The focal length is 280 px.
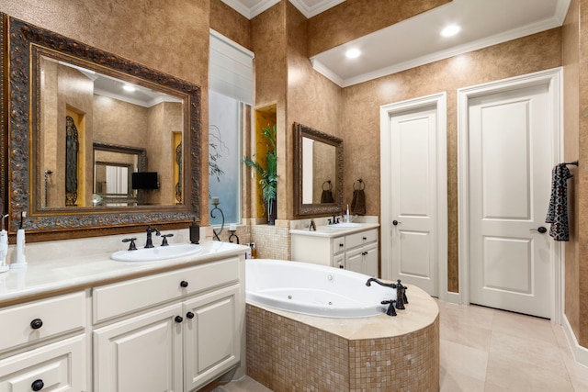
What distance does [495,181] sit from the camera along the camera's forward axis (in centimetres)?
298

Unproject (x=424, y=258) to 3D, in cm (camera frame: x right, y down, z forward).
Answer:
(157, 75, 336)

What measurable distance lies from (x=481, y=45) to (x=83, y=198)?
12.6 feet

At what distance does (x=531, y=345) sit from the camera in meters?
2.26

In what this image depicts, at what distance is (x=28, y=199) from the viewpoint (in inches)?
58.2

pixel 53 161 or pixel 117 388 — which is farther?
pixel 53 161

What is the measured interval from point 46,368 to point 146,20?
2.10m

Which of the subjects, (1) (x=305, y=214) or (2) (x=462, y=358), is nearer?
(2) (x=462, y=358)

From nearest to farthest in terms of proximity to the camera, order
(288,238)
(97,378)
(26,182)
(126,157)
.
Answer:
(97,378), (26,182), (126,157), (288,238)

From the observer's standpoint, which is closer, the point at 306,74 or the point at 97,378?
the point at 97,378

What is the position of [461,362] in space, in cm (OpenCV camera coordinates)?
(123, 122, 205)

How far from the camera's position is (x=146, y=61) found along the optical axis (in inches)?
77.9

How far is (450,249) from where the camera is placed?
314 centimetres

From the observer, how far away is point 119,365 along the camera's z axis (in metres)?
1.30

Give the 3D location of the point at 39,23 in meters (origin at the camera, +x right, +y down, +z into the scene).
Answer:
(-1.39, -0.94, 1.53)

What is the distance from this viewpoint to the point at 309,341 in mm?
1591

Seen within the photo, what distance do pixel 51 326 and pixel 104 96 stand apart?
1.36 meters

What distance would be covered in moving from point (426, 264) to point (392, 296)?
1617 millimetres

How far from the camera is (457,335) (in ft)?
8.00

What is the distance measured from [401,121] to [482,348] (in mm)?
2537

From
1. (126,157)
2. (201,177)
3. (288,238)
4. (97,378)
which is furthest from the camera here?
(288,238)

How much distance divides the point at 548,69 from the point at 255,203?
3.20 m

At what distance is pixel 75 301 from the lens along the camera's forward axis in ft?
3.84
